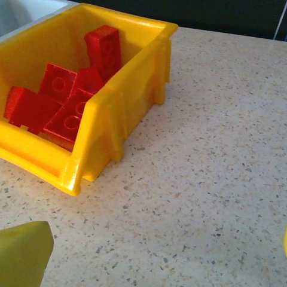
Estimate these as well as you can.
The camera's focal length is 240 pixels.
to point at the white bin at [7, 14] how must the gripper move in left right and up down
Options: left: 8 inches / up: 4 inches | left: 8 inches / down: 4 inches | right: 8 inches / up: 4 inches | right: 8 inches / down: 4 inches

left: 8 inches / up: 4 inches

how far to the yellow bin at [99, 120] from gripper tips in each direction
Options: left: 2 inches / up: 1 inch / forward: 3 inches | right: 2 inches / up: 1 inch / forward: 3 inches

left: 2 inches / up: 1 inch / forward: 3 inches

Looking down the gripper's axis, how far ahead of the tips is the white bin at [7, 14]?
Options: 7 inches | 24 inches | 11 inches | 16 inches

11 inches

